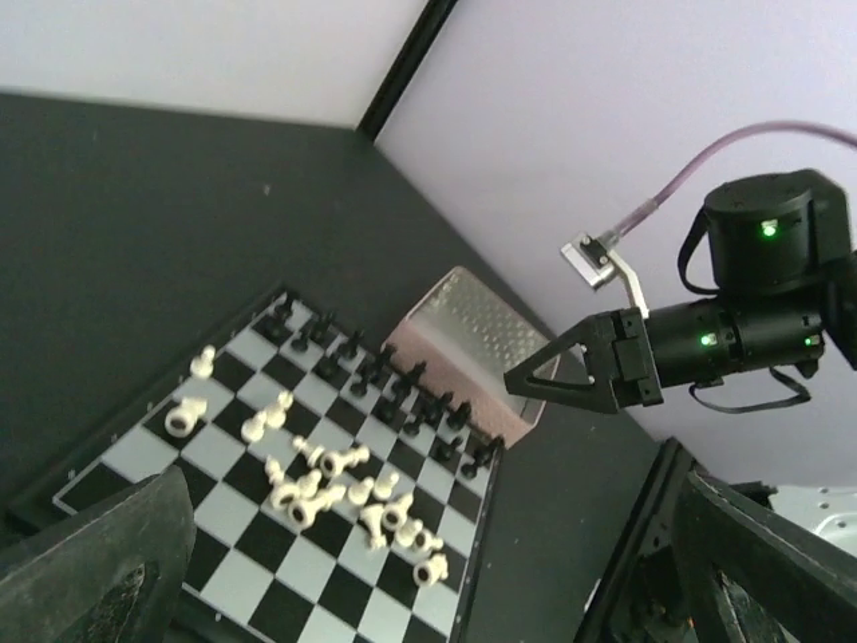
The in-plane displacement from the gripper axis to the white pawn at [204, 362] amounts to 6.9 inches to the left and 4.8 inches down.
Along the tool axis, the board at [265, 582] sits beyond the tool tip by 5.7 inches.
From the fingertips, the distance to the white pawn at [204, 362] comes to 13.4 inches.
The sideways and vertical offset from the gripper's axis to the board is 4.1 inches to the left and 8.1 inches down.
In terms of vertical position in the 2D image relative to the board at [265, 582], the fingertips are further up.
